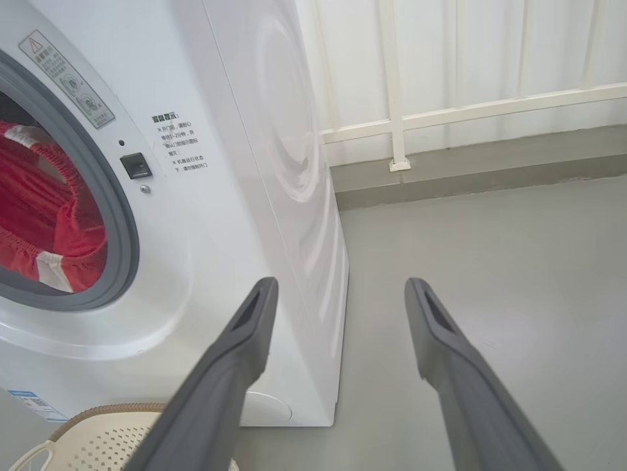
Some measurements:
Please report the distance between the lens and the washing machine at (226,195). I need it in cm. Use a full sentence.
The photo places the washing machine at (226,195) at a depth of 28.4 cm.
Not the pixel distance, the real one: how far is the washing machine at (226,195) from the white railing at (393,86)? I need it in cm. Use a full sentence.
The white railing at (393,86) lies at a distance from the washing machine at (226,195) of about 96.8 cm.
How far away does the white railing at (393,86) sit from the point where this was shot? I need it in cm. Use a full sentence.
The depth of the white railing at (393,86) is 107.2 cm.
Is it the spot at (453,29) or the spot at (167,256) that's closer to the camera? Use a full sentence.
Checking the spot at (453,29) against the spot at (167,256), the one with less depth is the spot at (167,256).
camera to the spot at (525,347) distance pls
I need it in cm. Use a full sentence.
The spot at (525,347) is at a depth of 54.6 cm.
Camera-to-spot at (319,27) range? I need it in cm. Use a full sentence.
The spot at (319,27) is at a depth of 107.0 cm.
